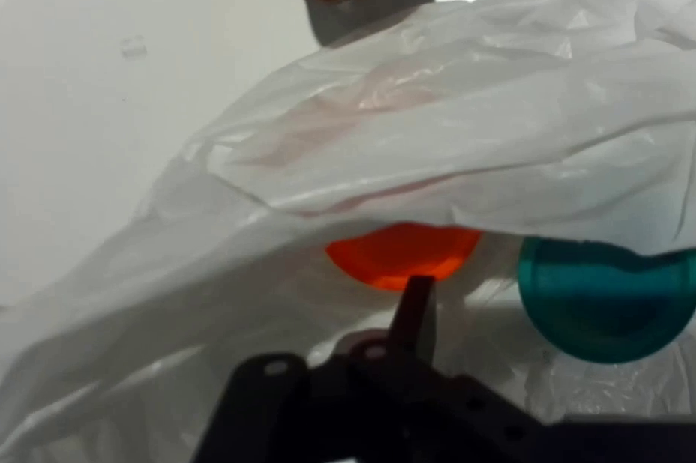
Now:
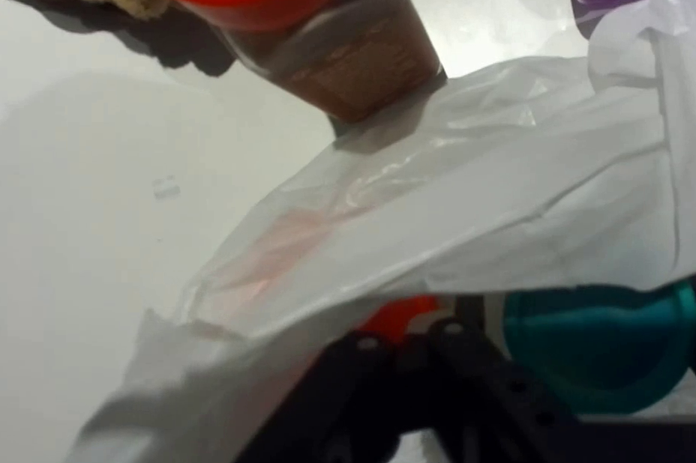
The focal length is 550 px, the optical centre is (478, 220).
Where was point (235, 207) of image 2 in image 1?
[204, 76]
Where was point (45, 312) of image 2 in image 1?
[9, 161]
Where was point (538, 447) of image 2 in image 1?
on the gripper
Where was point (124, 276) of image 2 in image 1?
[90, 134]
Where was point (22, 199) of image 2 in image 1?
out of view
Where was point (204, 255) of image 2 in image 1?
[170, 121]
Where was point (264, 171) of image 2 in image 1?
[236, 43]
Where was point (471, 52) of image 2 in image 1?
out of view
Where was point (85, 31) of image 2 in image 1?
out of view
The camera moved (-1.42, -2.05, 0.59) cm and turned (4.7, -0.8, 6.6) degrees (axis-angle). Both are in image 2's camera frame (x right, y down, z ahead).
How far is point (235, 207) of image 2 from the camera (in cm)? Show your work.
Match in image 1: (204, 76)
Lens distortion: small
Without the rotation = (204, 76) rotated by (-4.7, 0.8, -6.6) degrees = (206, 155)
Shift in y = 155 - 207 = -52 px
Pixels from centre = 155 - 220 = -65 px
Depth = (focal length × move down - pixels from centre × move ahead) / shift = (550 × (-2.05) - (-65) × 0.59) / (-52) = (-1127.5 - (-38.35)) / (-52) = -1089.15 / (-52) = 20.9 cm
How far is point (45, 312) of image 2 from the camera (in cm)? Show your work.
Match in image 1: (9, 161)
Lens distortion: small
Without the rotation = (9, 161) rotated by (-4.7, 0.8, -6.6) degrees = (22, 260)
Shift in y = 260 - 312 = -52 px
Pixels from centre = 260 - 220 = 40 px
Depth = (focal length × move down - pixels from centre × move ahead) / shift = (550 × (-2.05) - 40 × 0.59) / (-52) = (-1127.5 - 23.6) / (-52) = -1151.1 / (-52) = 22.1 cm
